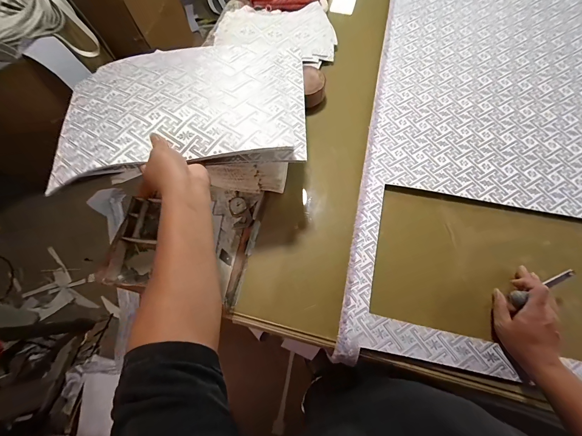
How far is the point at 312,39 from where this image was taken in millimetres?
692

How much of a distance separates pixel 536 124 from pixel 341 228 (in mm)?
505

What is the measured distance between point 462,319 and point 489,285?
81 millimetres

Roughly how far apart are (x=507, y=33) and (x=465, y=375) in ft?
2.814

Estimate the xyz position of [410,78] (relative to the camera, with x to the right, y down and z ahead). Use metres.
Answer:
(0.300, -0.351, 0.667)

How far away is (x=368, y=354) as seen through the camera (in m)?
0.462

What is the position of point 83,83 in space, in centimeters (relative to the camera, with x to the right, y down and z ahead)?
(-41.5, -26.8, 53.0)

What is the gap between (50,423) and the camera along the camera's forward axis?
3.778ft

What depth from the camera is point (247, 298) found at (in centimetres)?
57.0

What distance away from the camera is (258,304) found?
1.900 feet

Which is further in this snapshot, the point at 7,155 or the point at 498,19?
the point at 7,155

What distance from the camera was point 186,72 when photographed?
471 millimetres

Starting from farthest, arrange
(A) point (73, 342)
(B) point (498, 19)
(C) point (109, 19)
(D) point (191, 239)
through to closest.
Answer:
1. (C) point (109, 19)
2. (A) point (73, 342)
3. (B) point (498, 19)
4. (D) point (191, 239)

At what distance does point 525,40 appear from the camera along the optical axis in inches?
27.63

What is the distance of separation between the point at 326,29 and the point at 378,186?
46.2 cm

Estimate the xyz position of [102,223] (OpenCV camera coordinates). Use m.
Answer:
(-1.137, 0.035, 1.601)

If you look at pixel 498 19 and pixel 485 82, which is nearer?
pixel 485 82

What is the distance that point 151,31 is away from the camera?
5.072 feet

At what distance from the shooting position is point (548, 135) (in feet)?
1.962

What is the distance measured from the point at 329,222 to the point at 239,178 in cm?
22.8

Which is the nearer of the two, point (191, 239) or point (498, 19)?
point (191, 239)

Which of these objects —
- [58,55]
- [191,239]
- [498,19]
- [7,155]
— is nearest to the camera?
[191,239]

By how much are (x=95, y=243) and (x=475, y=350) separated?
1.835 m
